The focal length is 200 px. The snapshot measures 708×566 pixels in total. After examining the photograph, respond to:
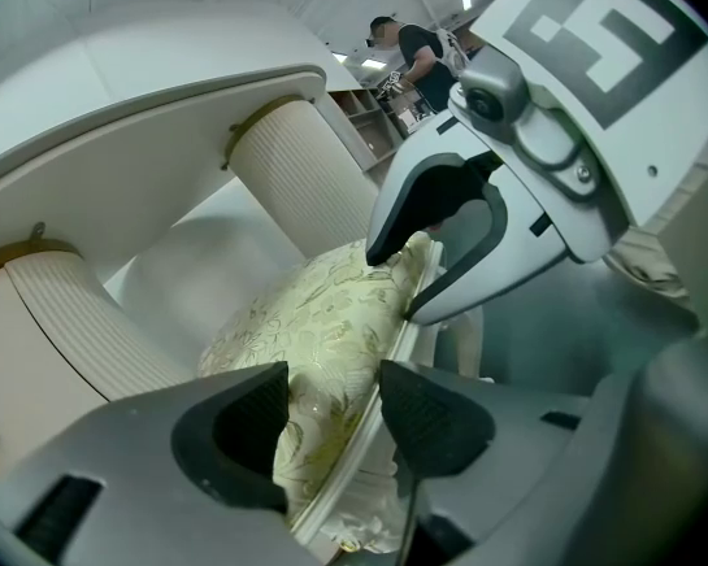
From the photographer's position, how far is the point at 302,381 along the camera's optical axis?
104 mm

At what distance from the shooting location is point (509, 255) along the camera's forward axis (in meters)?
0.078

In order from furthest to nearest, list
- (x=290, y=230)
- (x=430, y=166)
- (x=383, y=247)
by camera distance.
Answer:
(x=290, y=230) → (x=383, y=247) → (x=430, y=166)

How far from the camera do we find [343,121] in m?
0.980

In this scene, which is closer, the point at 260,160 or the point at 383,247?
the point at 383,247

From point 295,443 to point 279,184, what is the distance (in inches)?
18.48

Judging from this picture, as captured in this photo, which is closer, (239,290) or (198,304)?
(198,304)

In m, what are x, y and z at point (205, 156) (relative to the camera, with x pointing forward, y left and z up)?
(0.324, 0.338, 0.290)

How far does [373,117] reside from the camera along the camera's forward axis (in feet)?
4.207

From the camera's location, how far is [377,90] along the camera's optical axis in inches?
50.79

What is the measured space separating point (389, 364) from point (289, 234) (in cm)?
49.9

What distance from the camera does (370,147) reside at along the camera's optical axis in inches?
50.73

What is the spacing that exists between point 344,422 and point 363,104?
6.124 feet

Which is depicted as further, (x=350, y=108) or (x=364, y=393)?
(x=350, y=108)

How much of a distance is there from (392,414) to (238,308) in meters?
0.718

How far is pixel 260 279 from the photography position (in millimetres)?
720

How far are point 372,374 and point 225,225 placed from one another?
77.0cm

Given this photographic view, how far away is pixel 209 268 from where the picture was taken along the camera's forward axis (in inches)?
23.14

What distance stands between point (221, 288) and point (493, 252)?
75.7 cm

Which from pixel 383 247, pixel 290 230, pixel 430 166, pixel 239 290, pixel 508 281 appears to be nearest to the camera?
pixel 508 281

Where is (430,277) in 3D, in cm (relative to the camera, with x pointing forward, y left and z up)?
(15.7, -6.3, 0.4)

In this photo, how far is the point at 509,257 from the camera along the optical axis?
3.10 inches

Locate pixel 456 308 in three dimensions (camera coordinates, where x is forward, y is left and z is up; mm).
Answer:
(103, -56, -14)
